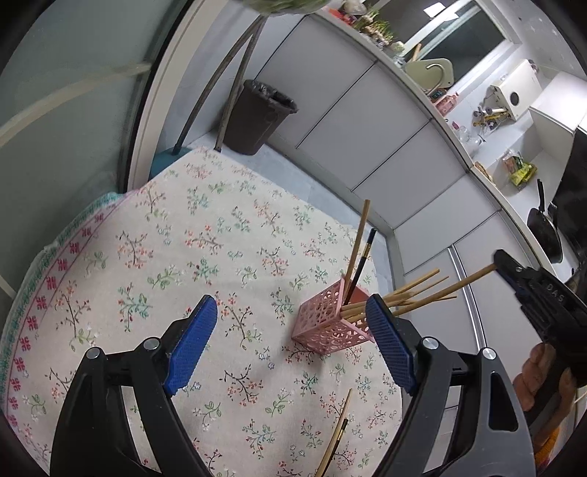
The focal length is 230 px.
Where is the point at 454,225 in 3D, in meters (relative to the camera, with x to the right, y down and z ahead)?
(0.831, -0.072, 0.954)

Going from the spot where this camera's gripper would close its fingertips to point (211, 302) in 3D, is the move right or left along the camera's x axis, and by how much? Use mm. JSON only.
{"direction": "left", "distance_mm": 42}

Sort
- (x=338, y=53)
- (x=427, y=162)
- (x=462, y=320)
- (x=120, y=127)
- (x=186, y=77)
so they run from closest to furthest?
(x=120, y=127) < (x=186, y=77) < (x=462, y=320) < (x=338, y=53) < (x=427, y=162)

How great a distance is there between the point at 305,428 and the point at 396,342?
0.272 m

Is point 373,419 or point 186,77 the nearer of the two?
point 373,419

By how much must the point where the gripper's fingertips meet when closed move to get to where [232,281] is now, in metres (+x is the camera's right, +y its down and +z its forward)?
(-0.085, 0.025, 0.176)

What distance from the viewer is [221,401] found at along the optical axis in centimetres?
20.3

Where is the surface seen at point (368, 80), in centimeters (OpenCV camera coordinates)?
(35.6, -74.9, 83.2)

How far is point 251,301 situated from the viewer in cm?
30.9

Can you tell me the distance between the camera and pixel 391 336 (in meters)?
0.082

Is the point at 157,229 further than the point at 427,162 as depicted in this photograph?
No

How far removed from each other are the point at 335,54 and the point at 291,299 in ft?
3.462

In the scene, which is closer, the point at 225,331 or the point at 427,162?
the point at 225,331

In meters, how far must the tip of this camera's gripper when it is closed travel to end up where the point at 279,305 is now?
0.216

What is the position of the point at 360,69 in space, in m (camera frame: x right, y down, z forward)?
(0.311, -0.792, 0.803)

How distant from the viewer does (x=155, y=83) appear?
0.194 m

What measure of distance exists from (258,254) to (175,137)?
1.845 ft

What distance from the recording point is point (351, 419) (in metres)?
0.276

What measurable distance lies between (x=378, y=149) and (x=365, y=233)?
0.498 meters

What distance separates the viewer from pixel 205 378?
0.688 feet

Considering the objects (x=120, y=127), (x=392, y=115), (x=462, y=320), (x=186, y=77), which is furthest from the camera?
(x=392, y=115)

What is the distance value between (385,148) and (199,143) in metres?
0.911

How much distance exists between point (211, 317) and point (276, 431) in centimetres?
23.2

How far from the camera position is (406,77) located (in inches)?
29.98

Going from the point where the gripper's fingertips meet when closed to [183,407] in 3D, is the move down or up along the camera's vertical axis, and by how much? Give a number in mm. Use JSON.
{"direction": "down", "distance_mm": 147}

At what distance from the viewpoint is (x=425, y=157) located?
1026mm

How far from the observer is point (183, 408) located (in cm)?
17.2
